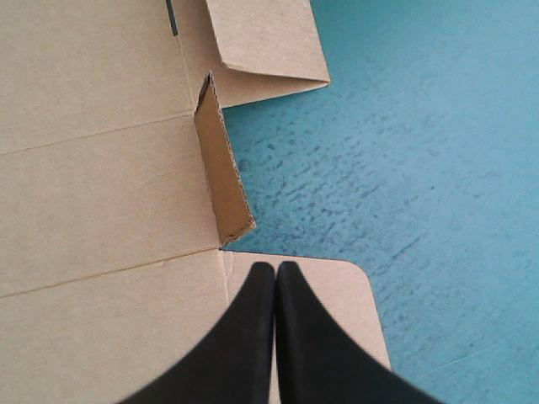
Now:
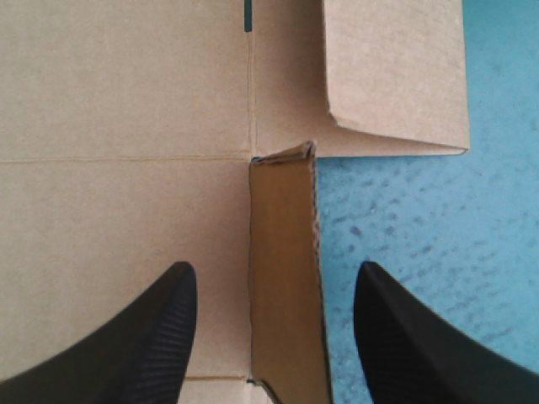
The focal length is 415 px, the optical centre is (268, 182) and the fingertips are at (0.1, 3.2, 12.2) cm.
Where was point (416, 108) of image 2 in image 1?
[281, 57]
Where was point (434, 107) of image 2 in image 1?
[295, 56]
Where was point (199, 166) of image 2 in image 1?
[161, 125]
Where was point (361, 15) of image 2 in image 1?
[233, 8]
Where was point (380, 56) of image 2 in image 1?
[250, 29]
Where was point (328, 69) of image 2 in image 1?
[217, 39]
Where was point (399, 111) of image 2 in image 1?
[269, 59]
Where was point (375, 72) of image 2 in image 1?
[248, 38]
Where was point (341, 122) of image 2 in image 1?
[230, 66]
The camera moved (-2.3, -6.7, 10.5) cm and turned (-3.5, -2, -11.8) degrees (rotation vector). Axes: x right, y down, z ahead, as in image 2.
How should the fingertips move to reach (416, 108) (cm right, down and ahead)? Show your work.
In image 1: (281, 57)
Lens distortion: small
Corrected for the turn = (281, 57) rotated by (3.5, 2, 11.8) degrees = (324, 36)
Disparity in x = 324 - 416 = -92 px
Pixels from centre = 324 - 268 = 56 px
Depth = (focal length · move right - pixels from centre · move ahead) / disparity = (415 · (-2.3) - 56 · 10.5) / (-92) = (-954.5 - 588) / (-92) = -1542.5 / (-92) = 16.8 cm
Right of the camera = (x - centre x) · depth / focal length = (416 - 268) · 16.8 / 415 = 6.0 cm
Down from the camera = (y - centre y) · depth / focal length = (108 - 182) · 16.8 / 415 = -3.0 cm
Offset = (right, down, depth) - fingertips = (6.0, -3.0, 16.8) - (0.1, 3.2, 12.2) = (5.9, -6.2, 4.6) cm
Between the fingers? no
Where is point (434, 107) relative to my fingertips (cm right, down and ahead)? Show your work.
In image 1: (295, 56)
Lens distortion: small
Corrected for the turn = (295, 56) rotated by (3.5, 2, 11.8) degrees = (339, 37)
Disparity in x = 339 - 434 = -95 px
Pixels from centre = 339 - 268 = 71 px
Depth = (focal length · move right - pixels from centre · move ahead) / disparity = (415 · (-2.3) - 71 · 10.5) / (-95) = (-954.5 - 745.5) / (-95) = -1700 / (-95) = 17.9 cm
Right of the camera = (x - centre x) · depth / focal length = (434 - 268) · 17.9 / 415 = 7.2 cm
Down from the camera = (y - centre y) · depth / focal length = (107 - 182) · 17.9 / 415 = -3.2 cm
Offset = (right, down, depth) - fingertips = (7.2, -3.2, 17.9) - (0.1, 3.2, 12.2) = (7.1, -6.4, 5.7) cm
Between the fingers? no
